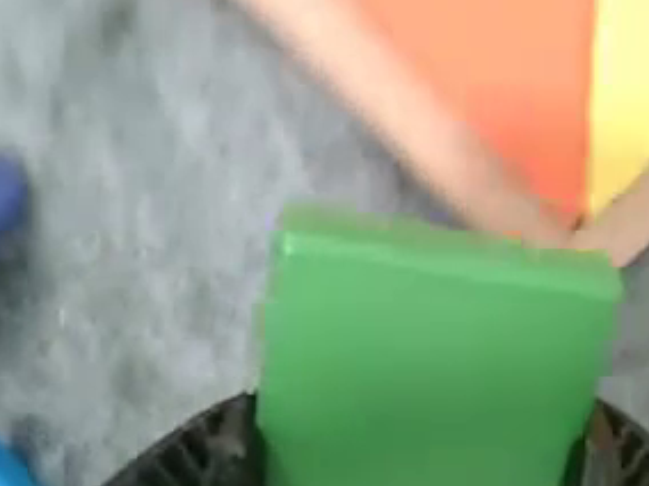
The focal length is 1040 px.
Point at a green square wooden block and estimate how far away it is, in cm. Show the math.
Position in the image: (435, 382)
Opposite edges: (262, 354), (591, 404)
Size in the image = sqrt((591 - 262)^2 + (404 - 354)^2) = 333 px
Real size: about 3.8 cm
Depth = focal length * real size / size in the image = 1040 * 3.8 / 333 = 11.9 cm
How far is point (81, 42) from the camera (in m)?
0.153
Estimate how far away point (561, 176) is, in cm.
15.6
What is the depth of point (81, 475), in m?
0.172
